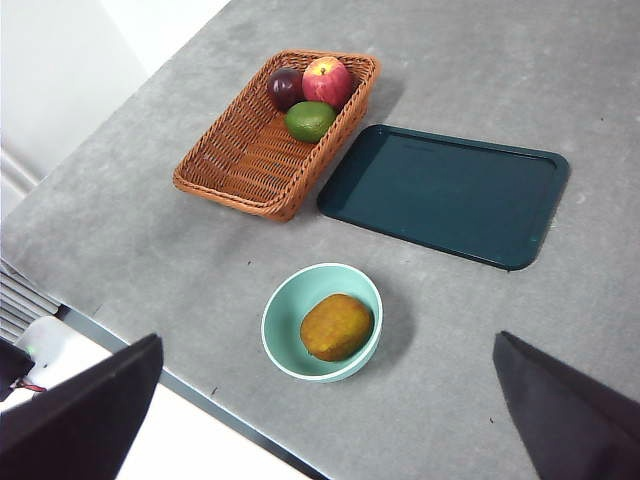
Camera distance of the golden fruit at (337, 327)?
432 mm.
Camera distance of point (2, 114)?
1300 mm.
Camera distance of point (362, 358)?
400 mm.
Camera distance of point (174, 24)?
1392 mm.
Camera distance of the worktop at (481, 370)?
416 mm.
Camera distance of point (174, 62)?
913 mm.
